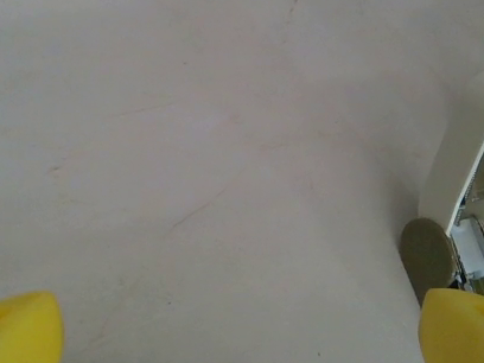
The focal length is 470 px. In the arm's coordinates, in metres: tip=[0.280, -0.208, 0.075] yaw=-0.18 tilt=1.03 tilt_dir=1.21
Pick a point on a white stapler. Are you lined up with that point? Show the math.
White stapler: at (476, 141)
Where the gripper would land if lowered vertically: (184, 353)
Gap right in the image ≈ 0.078 m
Gap up in the image ≈ 0.056 m
Image right, in the arm's axes = (cos(yaw), sin(yaw)) = (cos(-0.18), sin(-0.18)) = (0.984, -0.179)
Image up, in the arm's axes = (-sin(yaw), cos(yaw)) = (0.179, 0.984)
Move = gap right * image right + gap up * image up = 0.078 * (0.984, -0.179) + 0.056 * (0.179, 0.984) = (0.087, 0.041) m
Target = tip + move = (0.280, -0.208) + (0.087, 0.041) = (0.367, -0.167) m
Length of the move = sqrt(0.087^2 + 0.041^2) = 0.096 m
Lined up (within 0.02 m)? 0.096 >= 0.02, so no
